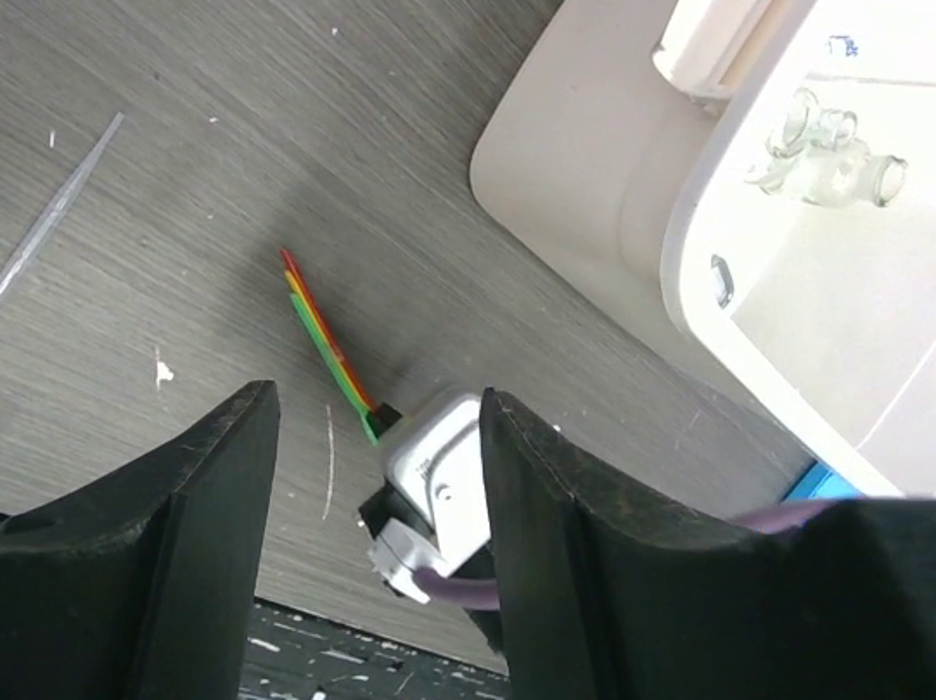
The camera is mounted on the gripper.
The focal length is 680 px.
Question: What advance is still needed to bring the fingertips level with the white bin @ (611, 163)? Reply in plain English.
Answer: The remaining forward travel before the fingers are even with the white bin @ (611, 163) is 148 millimeters.

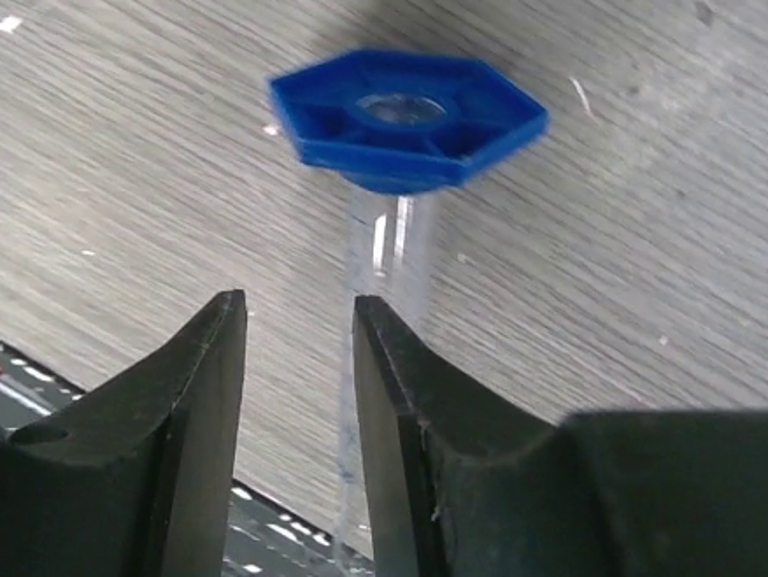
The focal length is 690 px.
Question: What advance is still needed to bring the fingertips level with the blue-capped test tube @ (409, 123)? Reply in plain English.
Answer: The remaining forward travel before the fingers are even with the blue-capped test tube @ (409, 123) is 22 millimeters.

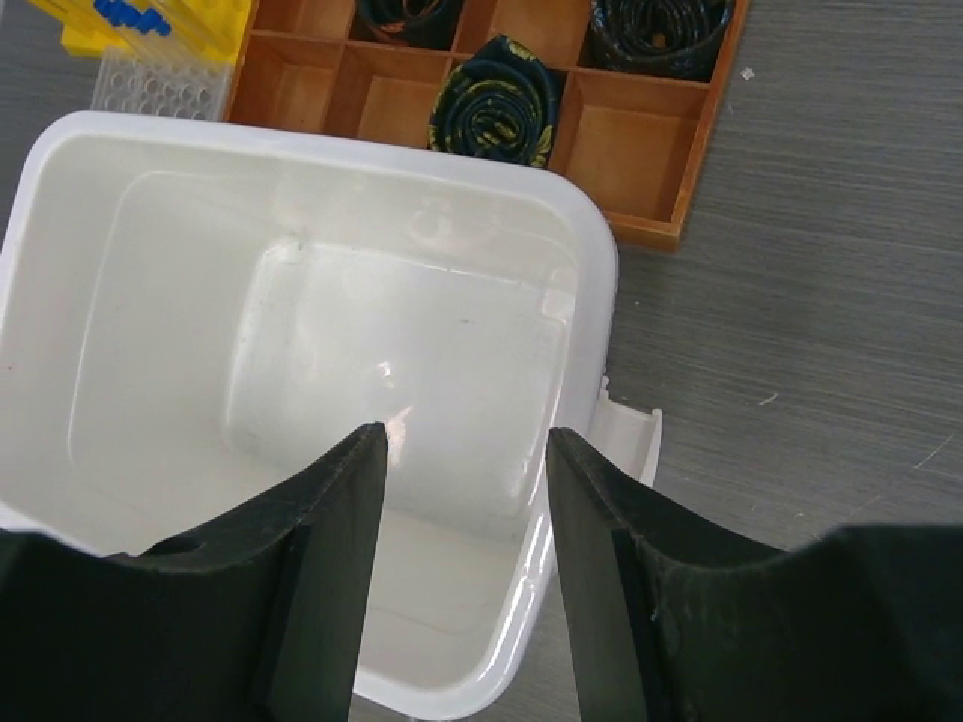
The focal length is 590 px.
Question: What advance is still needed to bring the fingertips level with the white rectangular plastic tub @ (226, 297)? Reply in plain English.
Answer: The remaining forward travel before the fingers are even with the white rectangular plastic tub @ (226, 297) is 262 millimeters.

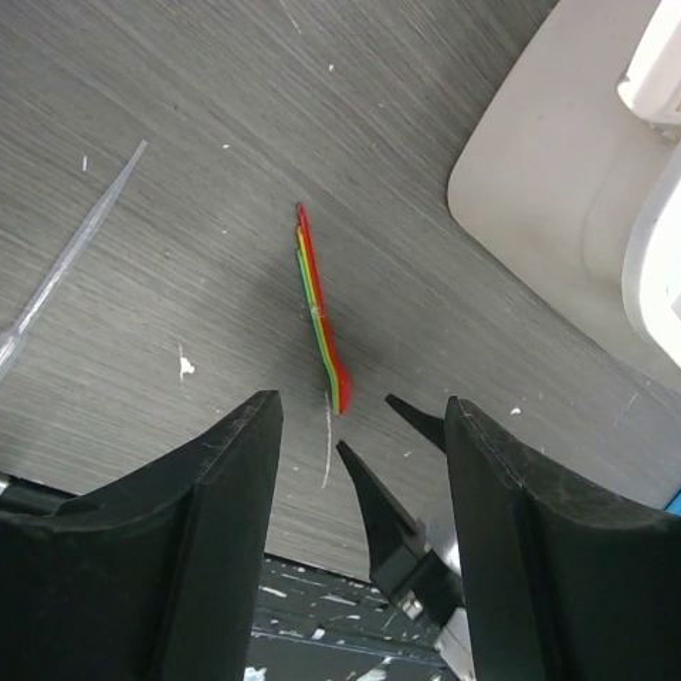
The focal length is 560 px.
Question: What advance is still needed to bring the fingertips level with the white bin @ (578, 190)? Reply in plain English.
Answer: The remaining forward travel before the fingers are even with the white bin @ (578, 190) is 139 millimeters.

